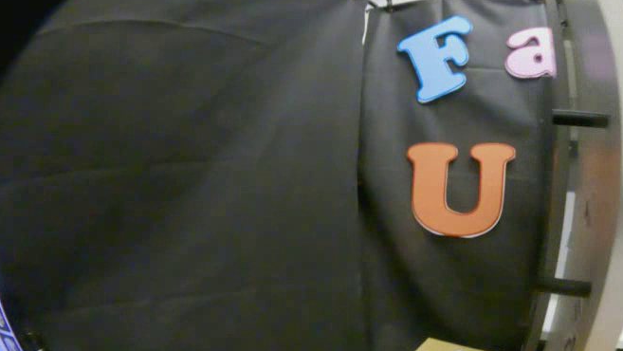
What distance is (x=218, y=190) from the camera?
71.8 centimetres

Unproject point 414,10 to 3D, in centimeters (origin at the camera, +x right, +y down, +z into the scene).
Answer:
(29.7, -70.8, 93.0)

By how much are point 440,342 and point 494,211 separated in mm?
488

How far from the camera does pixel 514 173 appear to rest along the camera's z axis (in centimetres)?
65.6

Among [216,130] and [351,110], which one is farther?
[351,110]

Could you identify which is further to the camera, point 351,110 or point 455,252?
point 351,110

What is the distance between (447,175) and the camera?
0.78 meters

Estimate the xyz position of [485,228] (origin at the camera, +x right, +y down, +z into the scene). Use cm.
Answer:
(45.0, 15.0, 68.6)

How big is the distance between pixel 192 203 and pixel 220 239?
122 millimetres

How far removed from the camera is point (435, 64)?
0.84 metres

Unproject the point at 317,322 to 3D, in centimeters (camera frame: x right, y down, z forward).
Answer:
(-1.0, 47.8, 80.2)

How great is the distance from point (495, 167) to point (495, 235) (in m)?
0.21

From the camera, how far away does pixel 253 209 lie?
756 millimetres

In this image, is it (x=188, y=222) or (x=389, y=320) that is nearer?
(x=188, y=222)

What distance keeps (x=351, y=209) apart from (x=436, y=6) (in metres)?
0.87

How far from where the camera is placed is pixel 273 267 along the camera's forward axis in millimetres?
766

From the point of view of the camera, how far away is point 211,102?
70.3 cm

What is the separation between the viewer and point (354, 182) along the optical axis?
89.6cm

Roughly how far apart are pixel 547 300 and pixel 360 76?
872 mm

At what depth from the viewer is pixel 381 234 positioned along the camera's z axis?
2.972 ft

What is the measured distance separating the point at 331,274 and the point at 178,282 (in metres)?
0.44
